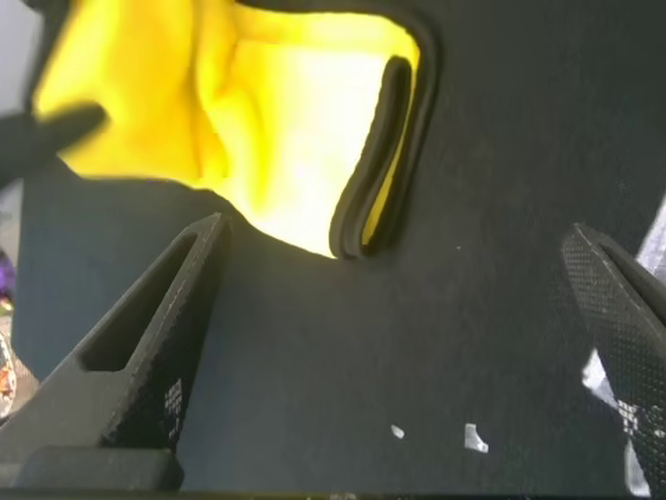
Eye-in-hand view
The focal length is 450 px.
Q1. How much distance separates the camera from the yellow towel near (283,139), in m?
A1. 0.310 m

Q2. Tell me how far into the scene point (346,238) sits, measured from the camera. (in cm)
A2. 27.2 cm

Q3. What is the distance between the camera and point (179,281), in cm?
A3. 9.8 cm

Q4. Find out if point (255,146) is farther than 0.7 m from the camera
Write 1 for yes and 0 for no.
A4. 0

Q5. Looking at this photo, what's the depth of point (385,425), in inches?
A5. 10.5 in

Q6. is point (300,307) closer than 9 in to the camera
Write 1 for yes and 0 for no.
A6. 0

